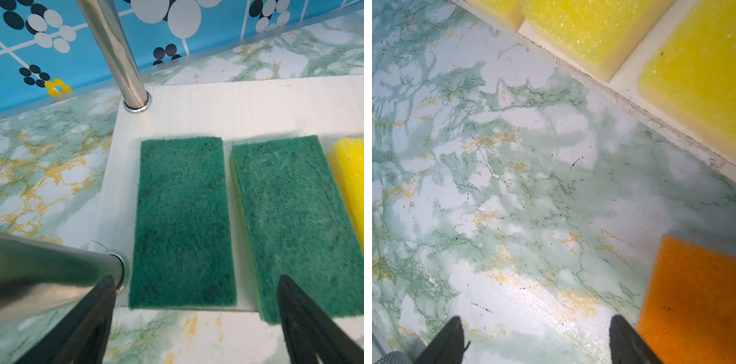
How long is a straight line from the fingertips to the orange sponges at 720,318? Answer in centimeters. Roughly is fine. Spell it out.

eleven centimetres

